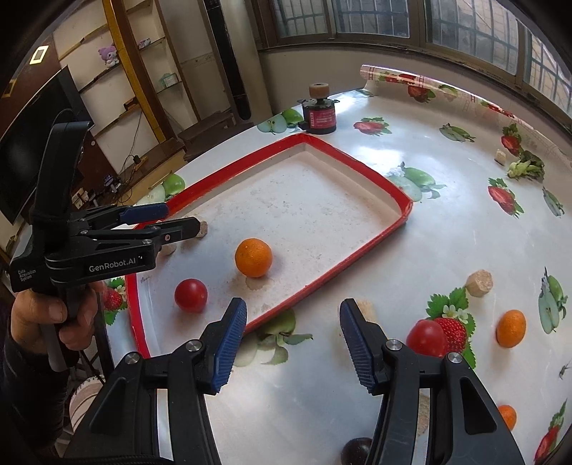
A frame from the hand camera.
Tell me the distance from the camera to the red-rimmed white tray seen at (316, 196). Approx. 25.5 cm
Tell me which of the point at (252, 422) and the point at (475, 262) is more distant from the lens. The point at (475, 262)
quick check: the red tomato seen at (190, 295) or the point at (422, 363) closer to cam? The point at (422, 363)
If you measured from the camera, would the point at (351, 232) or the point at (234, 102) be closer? The point at (351, 232)
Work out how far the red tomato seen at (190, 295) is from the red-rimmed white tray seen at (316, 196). Approx. 17.4 cm
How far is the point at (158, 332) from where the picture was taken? Approx. 18.6 cm
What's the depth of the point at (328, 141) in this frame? Approx. 33.7 cm
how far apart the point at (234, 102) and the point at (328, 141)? Approx. 173.4 cm
